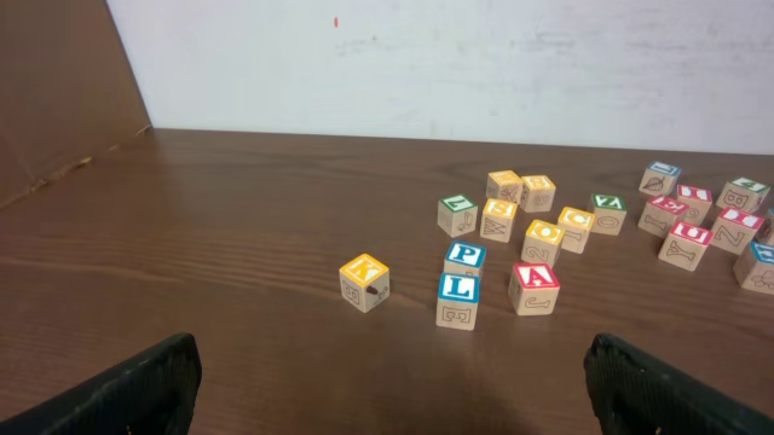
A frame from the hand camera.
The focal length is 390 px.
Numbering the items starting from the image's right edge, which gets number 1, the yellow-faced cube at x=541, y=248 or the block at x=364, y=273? the yellow-faced cube
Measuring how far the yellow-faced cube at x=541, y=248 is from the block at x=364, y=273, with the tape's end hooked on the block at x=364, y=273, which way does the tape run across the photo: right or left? right
